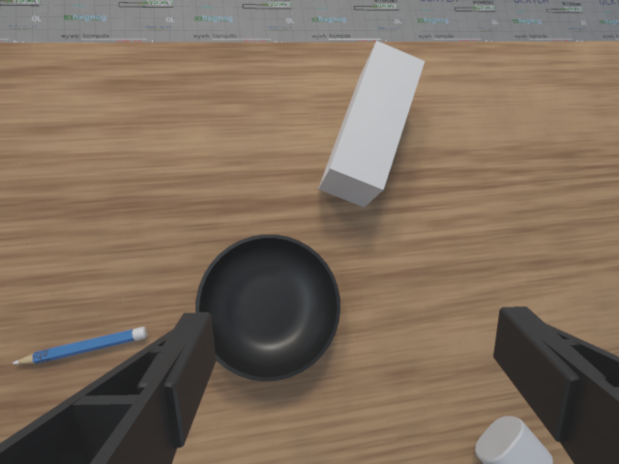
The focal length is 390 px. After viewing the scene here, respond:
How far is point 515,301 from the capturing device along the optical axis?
365 mm

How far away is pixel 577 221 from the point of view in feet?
1.291

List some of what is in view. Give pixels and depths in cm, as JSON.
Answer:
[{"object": "bowl", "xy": [270, 306], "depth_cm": 32.4}, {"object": "pencil", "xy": [84, 346], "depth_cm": 29.3}, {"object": "block", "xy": [372, 126], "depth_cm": 32.1}, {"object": "charger", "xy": [511, 444], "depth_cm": 30.0}]

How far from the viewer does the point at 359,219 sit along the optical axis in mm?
357

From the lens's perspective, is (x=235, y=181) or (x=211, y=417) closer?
(x=211, y=417)

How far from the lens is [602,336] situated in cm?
37.1

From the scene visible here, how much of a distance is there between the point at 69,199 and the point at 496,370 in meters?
0.397

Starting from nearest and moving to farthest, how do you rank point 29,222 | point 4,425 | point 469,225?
point 4,425 < point 29,222 < point 469,225

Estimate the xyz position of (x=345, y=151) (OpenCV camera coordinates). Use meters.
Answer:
(0.029, -0.065, 0.312)

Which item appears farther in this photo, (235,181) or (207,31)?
(207,31)

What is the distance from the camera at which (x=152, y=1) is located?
120.5cm

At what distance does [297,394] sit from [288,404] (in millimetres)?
10

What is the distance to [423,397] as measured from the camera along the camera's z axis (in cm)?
33.2

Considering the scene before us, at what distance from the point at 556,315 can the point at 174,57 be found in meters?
0.434

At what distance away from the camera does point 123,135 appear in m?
0.339

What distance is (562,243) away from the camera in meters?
0.386

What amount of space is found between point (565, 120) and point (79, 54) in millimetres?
489

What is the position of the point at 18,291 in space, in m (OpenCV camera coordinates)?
(-0.226, 0.046, 0.301)
